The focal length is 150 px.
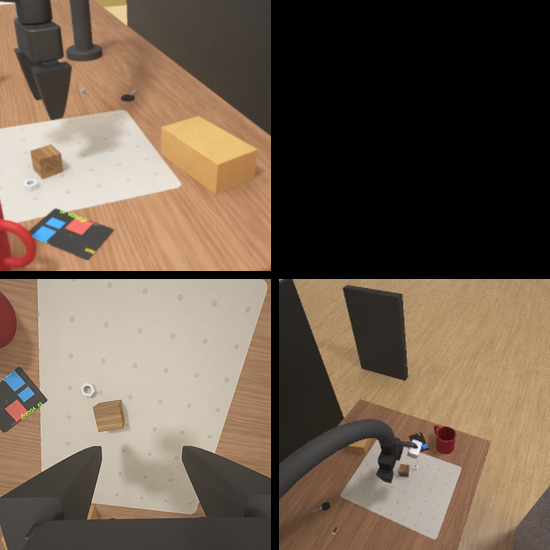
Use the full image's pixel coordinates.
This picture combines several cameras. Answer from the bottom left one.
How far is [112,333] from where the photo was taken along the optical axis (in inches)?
7.02

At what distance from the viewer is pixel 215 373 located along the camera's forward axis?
0.627 ft

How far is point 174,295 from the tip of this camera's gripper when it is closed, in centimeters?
18.1

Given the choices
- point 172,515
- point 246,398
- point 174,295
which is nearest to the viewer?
point 174,295

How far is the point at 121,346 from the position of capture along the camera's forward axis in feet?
0.597

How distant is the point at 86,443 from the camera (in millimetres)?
216

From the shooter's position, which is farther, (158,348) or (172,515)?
(172,515)

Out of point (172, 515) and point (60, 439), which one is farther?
point (172, 515)

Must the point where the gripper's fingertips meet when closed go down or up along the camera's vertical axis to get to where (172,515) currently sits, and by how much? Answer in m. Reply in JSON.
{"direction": "down", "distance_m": 0.140}

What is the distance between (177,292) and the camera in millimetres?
168

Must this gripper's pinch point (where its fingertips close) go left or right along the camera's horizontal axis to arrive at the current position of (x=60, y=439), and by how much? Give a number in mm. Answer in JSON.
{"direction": "left", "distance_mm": 117}

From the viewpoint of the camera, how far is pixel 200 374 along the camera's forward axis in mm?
192

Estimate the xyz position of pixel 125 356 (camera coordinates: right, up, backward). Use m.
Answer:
(-0.013, 0.074, -0.185)

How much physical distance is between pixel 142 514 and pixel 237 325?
1.024 feet

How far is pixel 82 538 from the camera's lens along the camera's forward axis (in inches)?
1.75

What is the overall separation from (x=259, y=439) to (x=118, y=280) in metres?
0.282

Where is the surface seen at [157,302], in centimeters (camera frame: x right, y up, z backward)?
(2.6, 13.1, -17.0)

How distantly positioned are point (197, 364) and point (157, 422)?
0.094 metres

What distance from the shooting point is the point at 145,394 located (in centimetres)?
19.8

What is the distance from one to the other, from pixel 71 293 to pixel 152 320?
9.8 cm

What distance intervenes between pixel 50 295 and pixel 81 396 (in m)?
0.119

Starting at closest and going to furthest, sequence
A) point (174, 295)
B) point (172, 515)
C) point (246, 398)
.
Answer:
point (174, 295)
point (246, 398)
point (172, 515)

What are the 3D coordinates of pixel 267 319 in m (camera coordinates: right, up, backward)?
(0.159, 0.115, -0.176)

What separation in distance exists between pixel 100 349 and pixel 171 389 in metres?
0.105

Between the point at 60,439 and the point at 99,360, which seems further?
the point at 60,439

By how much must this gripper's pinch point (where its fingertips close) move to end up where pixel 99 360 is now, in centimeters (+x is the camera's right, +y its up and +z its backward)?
(-5.2, 10.5, -5.1)

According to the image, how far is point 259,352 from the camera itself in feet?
0.607
